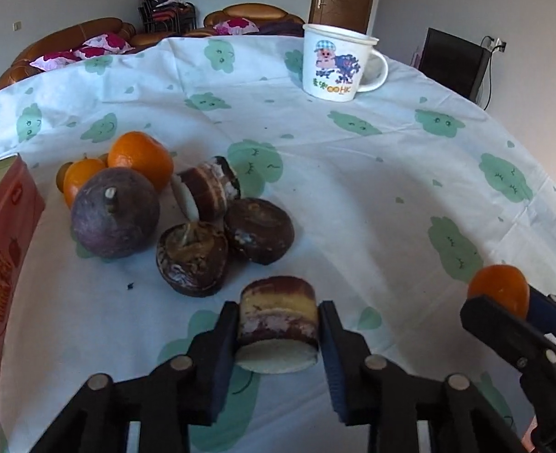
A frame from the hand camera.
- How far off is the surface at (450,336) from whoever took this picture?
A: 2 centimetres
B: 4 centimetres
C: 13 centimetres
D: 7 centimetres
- C
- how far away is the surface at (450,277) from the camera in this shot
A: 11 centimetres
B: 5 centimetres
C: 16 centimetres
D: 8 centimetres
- C
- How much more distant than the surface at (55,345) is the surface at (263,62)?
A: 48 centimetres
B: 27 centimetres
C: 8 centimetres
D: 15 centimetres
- B
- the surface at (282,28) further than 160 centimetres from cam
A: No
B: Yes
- B
